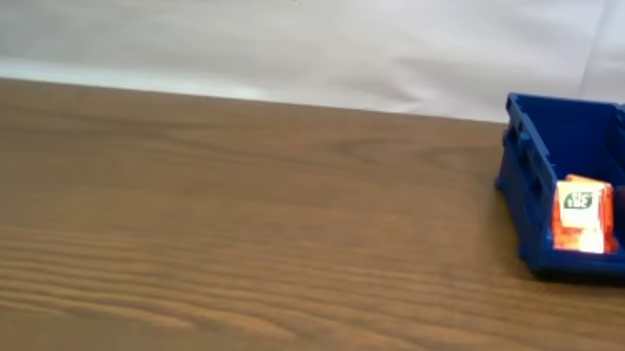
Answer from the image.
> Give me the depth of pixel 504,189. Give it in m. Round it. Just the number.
0.45
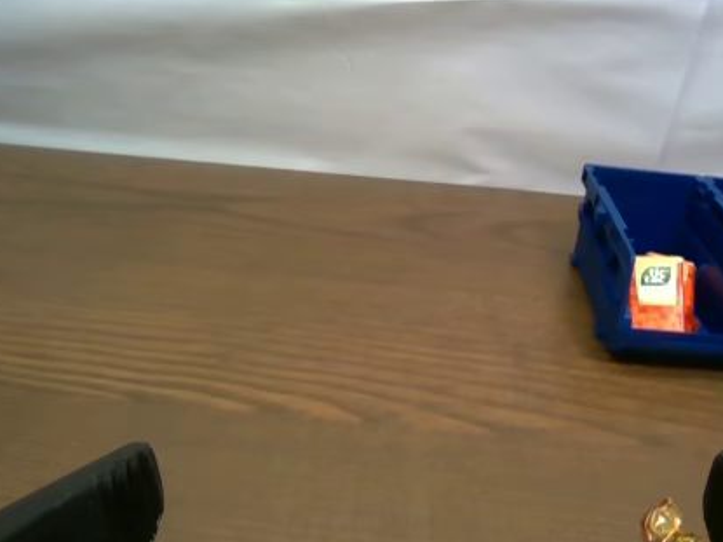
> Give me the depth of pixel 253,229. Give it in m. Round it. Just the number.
0.52
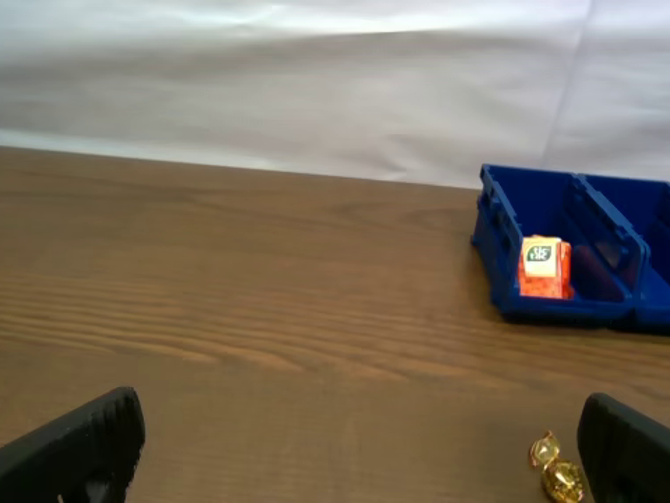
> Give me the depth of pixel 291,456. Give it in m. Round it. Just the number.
0.26
